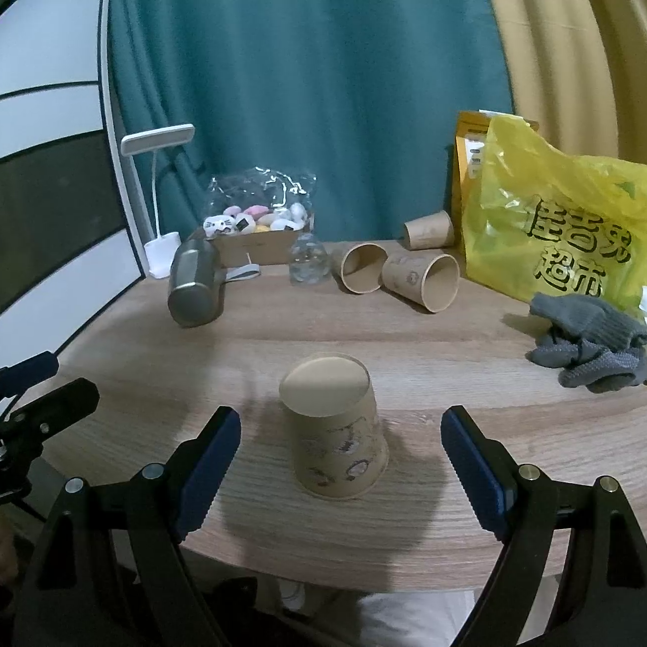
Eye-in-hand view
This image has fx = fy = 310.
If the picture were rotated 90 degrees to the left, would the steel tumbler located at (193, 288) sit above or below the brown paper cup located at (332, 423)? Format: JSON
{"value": "below"}
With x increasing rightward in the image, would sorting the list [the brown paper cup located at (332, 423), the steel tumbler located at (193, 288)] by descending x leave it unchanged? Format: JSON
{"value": "yes"}
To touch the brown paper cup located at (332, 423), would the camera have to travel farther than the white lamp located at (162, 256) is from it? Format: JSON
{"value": "no"}
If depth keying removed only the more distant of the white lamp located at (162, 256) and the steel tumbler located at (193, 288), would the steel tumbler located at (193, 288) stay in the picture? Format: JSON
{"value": "yes"}
